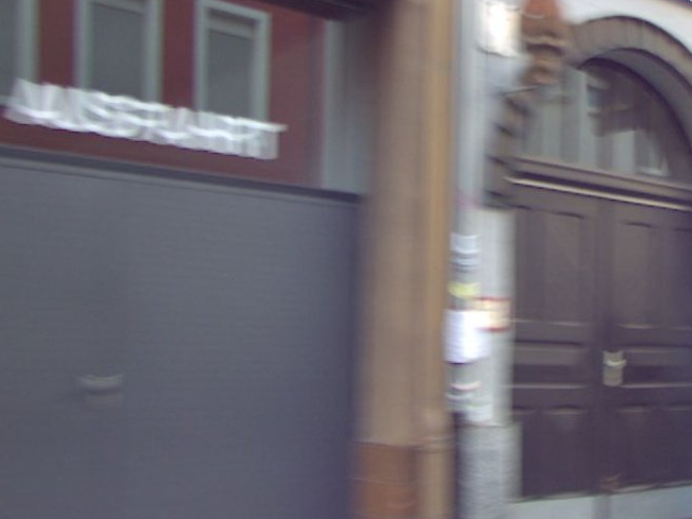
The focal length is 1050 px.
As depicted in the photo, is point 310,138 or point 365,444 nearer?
point 365,444

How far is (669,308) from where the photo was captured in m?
7.90

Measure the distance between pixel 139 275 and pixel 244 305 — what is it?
2.06ft

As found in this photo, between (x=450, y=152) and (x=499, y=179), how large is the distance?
0.38 meters

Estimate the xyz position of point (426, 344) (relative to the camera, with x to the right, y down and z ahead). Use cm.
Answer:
(49, 49, 628)

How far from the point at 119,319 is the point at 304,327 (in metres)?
1.10

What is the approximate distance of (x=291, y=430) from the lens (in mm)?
6231

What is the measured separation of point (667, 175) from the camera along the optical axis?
7.84 metres

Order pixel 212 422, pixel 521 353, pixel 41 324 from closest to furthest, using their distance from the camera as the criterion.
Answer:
pixel 41 324, pixel 212 422, pixel 521 353

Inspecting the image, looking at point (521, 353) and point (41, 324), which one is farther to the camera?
point (521, 353)

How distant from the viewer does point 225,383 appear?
6.03 meters

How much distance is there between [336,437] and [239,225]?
1.35m

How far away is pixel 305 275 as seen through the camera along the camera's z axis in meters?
6.32

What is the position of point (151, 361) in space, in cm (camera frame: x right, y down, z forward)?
(-102, 53, 579)

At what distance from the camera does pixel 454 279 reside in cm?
643

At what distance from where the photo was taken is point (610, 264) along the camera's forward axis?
7518mm

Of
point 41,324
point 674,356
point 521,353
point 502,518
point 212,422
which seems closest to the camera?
point 41,324

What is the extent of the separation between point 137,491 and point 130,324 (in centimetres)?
86

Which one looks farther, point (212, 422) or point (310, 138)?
point (310, 138)

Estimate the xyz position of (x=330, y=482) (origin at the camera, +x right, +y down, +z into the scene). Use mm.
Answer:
(-89, 1298, 6348)

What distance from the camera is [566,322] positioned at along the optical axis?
7284 mm

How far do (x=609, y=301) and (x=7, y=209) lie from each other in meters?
4.13

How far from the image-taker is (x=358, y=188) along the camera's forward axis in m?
6.51
